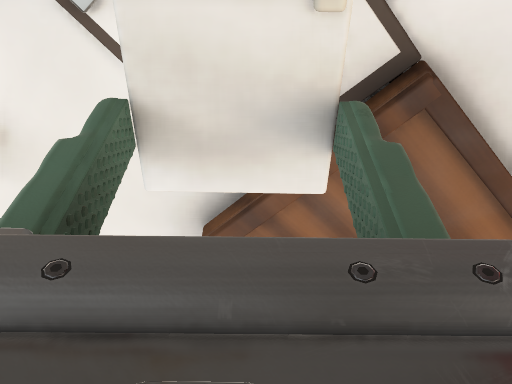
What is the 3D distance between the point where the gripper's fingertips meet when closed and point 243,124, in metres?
0.004

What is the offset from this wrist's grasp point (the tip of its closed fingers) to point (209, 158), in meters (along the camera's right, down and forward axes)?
(-0.010, 0.012, 0.008)

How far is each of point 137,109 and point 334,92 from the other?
70 millimetres

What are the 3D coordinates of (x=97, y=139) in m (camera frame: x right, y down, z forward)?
(-0.048, -0.016, 0.132)

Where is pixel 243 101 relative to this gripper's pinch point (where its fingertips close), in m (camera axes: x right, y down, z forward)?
(0.004, -0.007, -0.007)

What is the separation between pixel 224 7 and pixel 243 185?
6.9cm

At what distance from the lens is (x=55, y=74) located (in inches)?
10.91

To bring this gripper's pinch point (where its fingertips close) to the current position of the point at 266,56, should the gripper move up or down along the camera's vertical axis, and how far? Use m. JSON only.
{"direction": "up", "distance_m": 0.020}

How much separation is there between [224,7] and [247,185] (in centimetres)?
6.9

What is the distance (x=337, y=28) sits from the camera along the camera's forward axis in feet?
0.458

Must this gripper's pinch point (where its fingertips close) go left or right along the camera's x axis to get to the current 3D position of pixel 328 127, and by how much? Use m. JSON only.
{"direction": "right", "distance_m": 0.035}

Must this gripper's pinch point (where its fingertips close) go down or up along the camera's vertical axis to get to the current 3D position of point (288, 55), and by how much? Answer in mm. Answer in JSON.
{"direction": "up", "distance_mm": 20}

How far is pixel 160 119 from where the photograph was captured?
159 mm

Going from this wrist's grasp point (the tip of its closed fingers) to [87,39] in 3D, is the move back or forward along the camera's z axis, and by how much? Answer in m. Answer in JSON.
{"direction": "forward", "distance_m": 0.102}

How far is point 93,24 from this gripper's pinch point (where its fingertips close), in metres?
0.145

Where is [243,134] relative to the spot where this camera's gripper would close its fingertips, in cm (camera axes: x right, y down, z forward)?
(0.3, 0.4, 0.1)

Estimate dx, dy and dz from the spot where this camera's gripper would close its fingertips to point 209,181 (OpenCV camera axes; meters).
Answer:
(-0.011, 0.021, 0.014)

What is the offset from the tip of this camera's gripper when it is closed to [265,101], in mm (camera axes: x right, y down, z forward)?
(11, -7, -7)

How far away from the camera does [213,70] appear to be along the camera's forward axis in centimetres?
14.8

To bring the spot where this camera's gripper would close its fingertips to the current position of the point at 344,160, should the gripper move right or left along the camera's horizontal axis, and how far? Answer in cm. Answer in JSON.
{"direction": "right", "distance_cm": 3.7}
